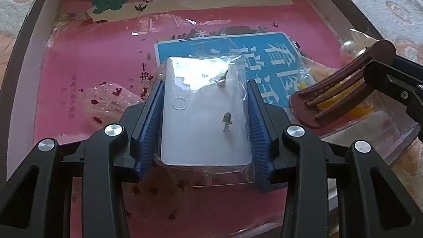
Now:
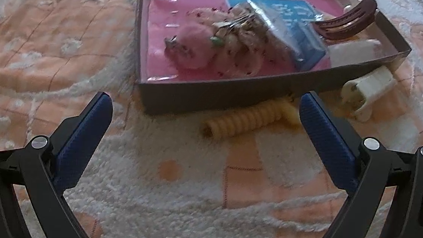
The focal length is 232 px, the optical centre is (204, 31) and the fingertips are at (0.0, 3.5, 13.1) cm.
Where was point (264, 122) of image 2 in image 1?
out of view
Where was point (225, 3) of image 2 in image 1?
[153, 55]
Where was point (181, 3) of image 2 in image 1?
[86, 58]
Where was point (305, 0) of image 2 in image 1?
[283, 32]
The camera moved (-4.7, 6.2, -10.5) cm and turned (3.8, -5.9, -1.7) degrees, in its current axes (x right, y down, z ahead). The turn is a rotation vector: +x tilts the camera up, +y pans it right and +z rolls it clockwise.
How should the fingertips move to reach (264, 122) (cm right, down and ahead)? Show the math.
Same point in image 1: out of view, so can't triangulate
Estimated depth ~ 15.6 cm
Right of the camera ~ 4.4 cm
Down from the camera ~ 6.6 cm
Offset = (right, down, depth) - fingertips = (4.4, 6.6, 15.6) - (0.0, 3.5, 13.1) = (4.4, 3.1, 2.5) cm
Would closing now pinch that exact spot? no
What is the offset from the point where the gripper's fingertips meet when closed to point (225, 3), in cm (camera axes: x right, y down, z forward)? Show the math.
Same point in image 1: (153, 55)
Lens distortion: small
Without the rotation = (153, 55) rotated by (-3.8, 5.9, 1.7) degrees = (176, 69)
Disparity in y = 69 - 3 = 66 px
Pixels from centre = 69 - 31 = 38 px
Depth = (focal length * move down - pixels from centre * move ahead) / disparity = (232 * 6.2 - 38 * (-10.5)) / 66 = (1438.4 - (-399)) / 66 = 1837.4 / 66 = 27.8 cm
Right of the camera ~ 2.6 cm
Down from the camera ~ -3.5 cm
Offset = (right, down, depth) - fingertips = (2.6, -3.5, 27.8) - (0.0, 3.5, 13.1) = (2.6, -7.0, 14.7) cm
Would closing now pinch that exact spot? no
